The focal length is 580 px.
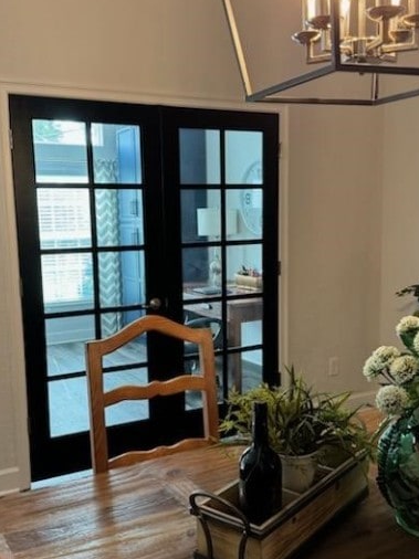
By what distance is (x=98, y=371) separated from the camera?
1690 millimetres

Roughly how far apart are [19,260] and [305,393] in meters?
2.02

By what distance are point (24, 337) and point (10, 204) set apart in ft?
2.19

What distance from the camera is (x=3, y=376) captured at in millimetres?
2893

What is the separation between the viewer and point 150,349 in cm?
331

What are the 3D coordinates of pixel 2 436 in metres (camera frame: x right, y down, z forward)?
(-1.05, 0.80, 2.91)

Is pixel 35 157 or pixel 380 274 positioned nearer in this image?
pixel 35 157

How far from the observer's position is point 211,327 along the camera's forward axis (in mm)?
3507

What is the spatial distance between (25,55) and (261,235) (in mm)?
1637

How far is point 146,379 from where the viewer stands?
11.0 feet

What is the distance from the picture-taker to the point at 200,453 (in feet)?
5.46

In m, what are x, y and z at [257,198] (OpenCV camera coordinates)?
(0.28, -0.49, 3.54)

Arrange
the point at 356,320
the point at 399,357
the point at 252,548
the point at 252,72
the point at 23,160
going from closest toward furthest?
1. the point at 252,548
2. the point at 399,357
3. the point at 23,160
4. the point at 252,72
5. the point at 356,320

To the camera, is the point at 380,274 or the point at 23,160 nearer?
the point at 23,160

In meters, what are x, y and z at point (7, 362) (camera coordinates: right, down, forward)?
(-1.01, 0.42, 2.90)

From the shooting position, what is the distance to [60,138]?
2954mm

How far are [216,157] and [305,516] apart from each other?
2.53 meters

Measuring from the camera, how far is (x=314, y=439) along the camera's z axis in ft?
4.11

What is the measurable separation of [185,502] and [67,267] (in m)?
1.88

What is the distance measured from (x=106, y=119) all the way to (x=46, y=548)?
233cm

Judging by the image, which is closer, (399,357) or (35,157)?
(399,357)

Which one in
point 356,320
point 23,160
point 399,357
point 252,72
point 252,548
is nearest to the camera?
point 252,548

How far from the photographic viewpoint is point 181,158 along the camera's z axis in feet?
10.8
